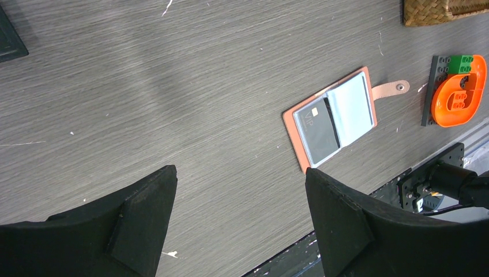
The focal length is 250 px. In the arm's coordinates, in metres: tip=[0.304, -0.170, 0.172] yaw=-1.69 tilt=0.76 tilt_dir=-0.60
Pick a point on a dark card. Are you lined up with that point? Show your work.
Dark card: pixel (318, 130)
Going straight down, the gripper lands at: (186, 128)
Error right in the picture: about 0.187 m
Error up in the picture: about -0.014 m
Picture right, in the arm's axes = (cos(yaw), sin(yaw)) = (cos(-1.69), sin(-1.69)) = (-0.119, -0.993)
Picture up, in the arm's axes = (-sin(yaw), cos(yaw)) = (0.993, -0.119)
Move = error right * picture right + error up * picture up = 0.187 * (-0.119, -0.993) + (-0.014) * (0.993, -0.119) = (-0.036, -0.184) m
Target = tip + move = (0.304, -0.170) + (-0.036, -0.184) = (0.268, -0.354) m
Distance to move = sqrt((-0.036)^2 + (-0.184)^2) = 0.187 m
Lined up (within 0.02 m)? 0.187 >= 0.02, so no
